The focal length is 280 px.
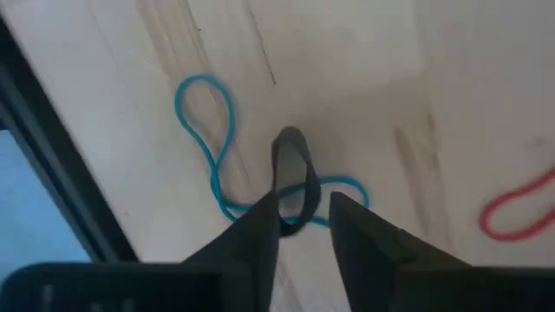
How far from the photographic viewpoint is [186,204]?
0.522ft

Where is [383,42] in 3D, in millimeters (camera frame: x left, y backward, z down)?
(-46, -121, -49)

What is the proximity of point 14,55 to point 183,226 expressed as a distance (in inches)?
4.74

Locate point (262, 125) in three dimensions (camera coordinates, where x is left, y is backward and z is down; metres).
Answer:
(0.007, -0.139, -0.015)

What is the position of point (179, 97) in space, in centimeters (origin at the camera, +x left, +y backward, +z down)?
(4.7, -13.7, -2.8)

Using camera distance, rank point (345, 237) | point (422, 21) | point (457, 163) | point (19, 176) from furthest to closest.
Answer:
point (19, 176) → point (457, 163) → point (422, 21) → point (345, 237)

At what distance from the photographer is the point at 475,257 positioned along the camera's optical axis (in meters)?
0.15

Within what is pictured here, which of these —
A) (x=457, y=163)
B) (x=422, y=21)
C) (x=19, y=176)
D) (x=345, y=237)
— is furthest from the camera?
(x=19, y=176)

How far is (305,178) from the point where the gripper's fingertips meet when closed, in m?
0.04

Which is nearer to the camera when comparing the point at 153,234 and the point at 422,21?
the point at 422,21

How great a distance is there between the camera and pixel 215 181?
14.9 cm

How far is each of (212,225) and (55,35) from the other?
12.2 cm

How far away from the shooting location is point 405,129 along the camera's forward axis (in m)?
0.13

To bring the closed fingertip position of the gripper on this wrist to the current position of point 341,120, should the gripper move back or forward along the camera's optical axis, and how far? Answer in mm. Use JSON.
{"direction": "forward", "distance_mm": 25}

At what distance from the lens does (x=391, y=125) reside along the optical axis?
0.436 feet

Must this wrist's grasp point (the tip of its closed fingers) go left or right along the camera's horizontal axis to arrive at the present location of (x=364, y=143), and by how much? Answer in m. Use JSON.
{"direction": "right", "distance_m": 0.033}

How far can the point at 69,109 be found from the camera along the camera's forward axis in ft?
0.47

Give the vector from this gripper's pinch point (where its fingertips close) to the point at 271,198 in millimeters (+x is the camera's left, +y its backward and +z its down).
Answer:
(12, 16, -4)

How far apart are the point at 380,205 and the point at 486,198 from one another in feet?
0.17

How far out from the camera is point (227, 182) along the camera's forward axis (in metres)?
0.15

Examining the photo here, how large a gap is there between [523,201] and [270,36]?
0.15 metres

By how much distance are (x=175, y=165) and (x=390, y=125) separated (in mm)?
111

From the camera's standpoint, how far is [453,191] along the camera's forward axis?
0.14 m

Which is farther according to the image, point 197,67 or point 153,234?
point 153,234

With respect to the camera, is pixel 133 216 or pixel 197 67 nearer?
pixel 197 67

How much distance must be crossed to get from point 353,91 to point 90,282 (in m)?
0.12

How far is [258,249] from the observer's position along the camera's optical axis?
2.38 inches
